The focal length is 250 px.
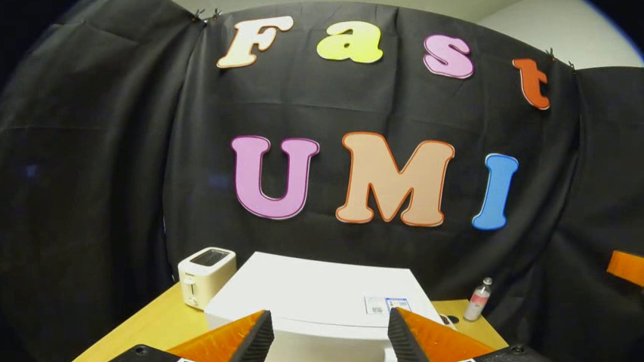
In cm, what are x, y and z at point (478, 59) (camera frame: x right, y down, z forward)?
(53.8, -50.9, 61.8)

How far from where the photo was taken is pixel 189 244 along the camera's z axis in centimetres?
81.8

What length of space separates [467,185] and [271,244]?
0.683 metres

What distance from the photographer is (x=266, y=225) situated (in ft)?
2.570

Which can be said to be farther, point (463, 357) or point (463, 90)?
point (463, 90)

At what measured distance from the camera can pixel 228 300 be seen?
330mm

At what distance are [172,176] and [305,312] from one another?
797 millimetres

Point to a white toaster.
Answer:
(207, 275)

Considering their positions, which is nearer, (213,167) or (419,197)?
(419,197)

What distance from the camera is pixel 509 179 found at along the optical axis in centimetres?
62.4

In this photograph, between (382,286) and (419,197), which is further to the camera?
(419,197)

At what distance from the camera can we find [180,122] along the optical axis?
0.836 metres

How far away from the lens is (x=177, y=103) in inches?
33.47

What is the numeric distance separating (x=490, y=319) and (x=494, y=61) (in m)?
1.151

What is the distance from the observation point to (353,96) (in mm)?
739

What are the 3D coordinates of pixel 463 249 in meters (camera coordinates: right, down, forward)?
(0.476, 0.249, 0.681)

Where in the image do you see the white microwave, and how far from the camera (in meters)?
(319, 328), 0.290 meters

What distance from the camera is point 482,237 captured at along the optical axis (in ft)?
2.186

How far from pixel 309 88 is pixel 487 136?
0.611 meters
